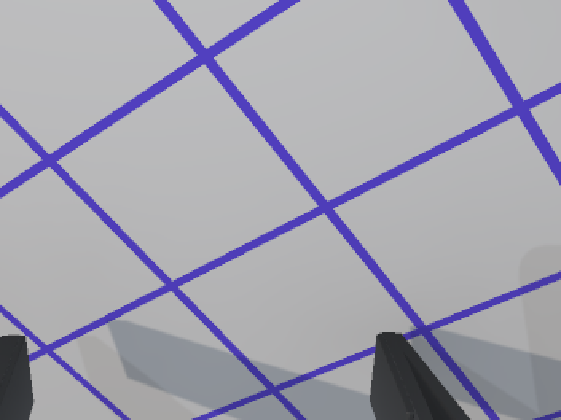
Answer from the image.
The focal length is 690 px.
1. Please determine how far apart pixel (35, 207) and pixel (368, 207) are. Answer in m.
0.059 metres
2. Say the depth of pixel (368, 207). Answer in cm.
12.0 centimetres
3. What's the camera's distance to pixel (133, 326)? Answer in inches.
5.4 inches
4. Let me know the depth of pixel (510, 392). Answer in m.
0.146 metres
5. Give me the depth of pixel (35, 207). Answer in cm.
12.1 centimetres
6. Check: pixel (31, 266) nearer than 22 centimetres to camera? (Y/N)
Y
